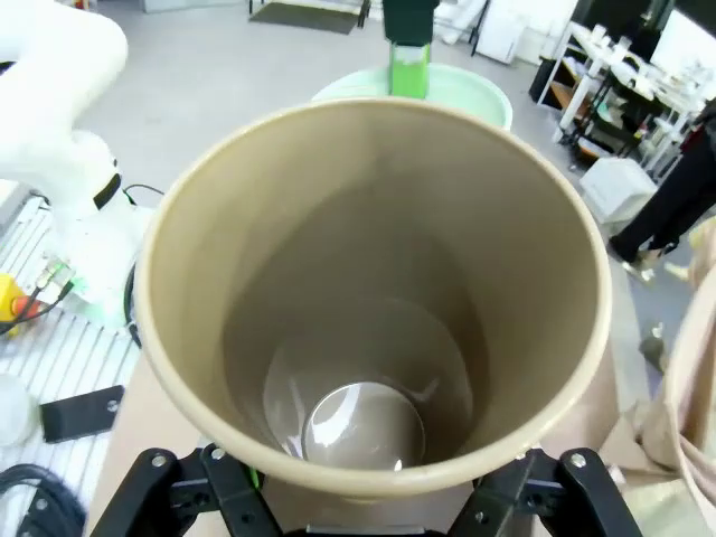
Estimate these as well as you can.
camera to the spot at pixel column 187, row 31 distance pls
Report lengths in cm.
roughly 264.3 cm
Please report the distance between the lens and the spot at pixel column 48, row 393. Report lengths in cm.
roughly 46.2 cm
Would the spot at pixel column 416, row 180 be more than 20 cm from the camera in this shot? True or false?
false
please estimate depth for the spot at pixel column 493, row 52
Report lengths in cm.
roughly 315.7 cm
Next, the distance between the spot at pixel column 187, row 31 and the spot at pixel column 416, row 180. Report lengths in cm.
roughly 349.4 cm
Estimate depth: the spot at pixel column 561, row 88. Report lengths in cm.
roughly 257.6 cm
